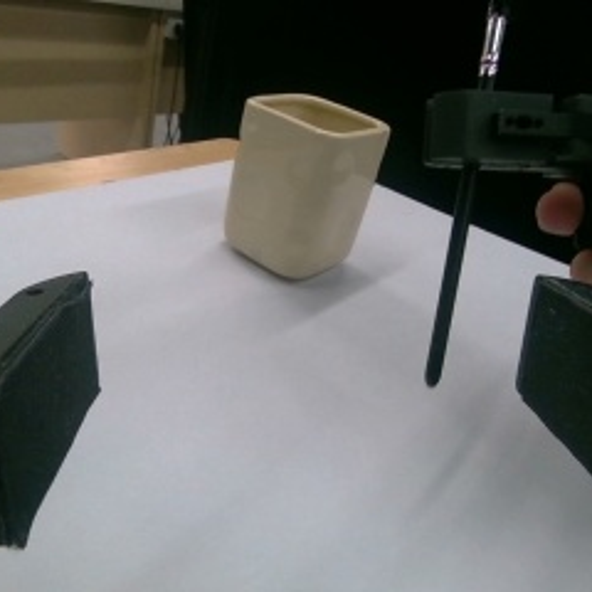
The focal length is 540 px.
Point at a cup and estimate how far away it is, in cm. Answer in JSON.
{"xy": [309, 154], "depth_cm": 32.6}
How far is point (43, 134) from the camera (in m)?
2.13
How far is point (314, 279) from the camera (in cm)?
38.6
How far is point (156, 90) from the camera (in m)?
1.78
